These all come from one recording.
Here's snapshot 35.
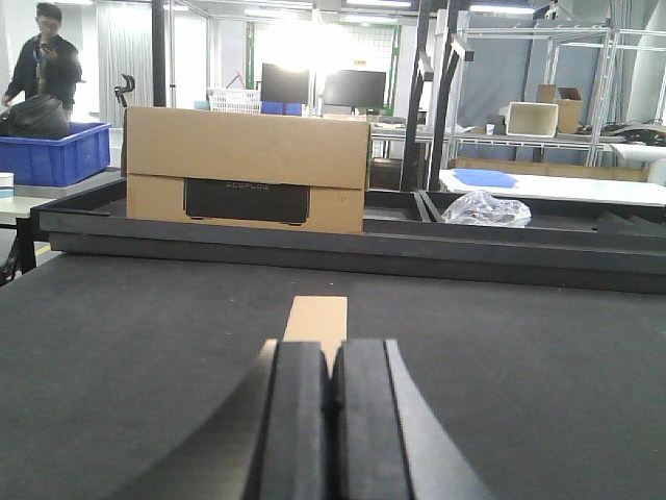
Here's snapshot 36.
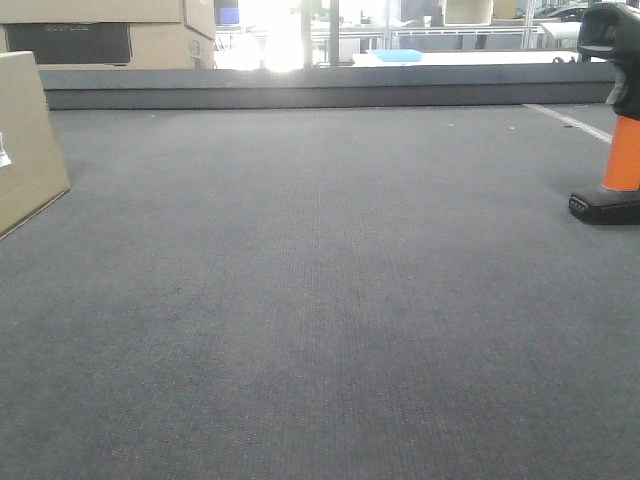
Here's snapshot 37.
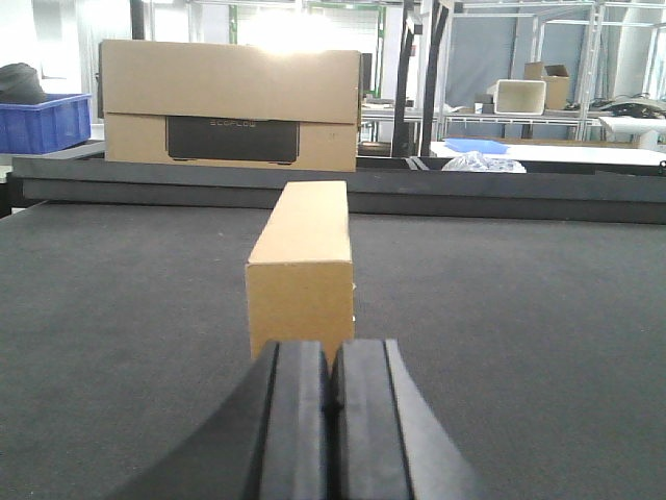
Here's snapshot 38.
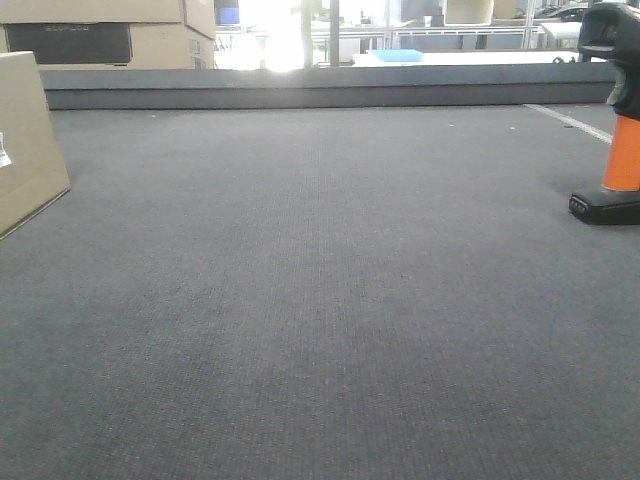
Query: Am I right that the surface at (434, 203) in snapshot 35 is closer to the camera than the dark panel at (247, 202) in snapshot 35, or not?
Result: no
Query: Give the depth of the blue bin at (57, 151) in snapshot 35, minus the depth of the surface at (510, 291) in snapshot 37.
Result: 40.7 inches
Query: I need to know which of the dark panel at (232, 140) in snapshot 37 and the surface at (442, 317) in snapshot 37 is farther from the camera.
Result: the dark panel at (232, 140) in snapshot 37
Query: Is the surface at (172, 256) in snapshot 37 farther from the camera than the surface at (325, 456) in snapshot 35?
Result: yes
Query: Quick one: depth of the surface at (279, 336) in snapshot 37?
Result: about 10.5 inches
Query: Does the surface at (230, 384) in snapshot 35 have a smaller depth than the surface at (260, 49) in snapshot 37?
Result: yes
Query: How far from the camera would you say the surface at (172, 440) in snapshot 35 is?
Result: about 20.8 inches
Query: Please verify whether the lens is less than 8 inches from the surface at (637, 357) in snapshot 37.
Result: no
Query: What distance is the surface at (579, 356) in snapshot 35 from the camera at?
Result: about 29.4 inches
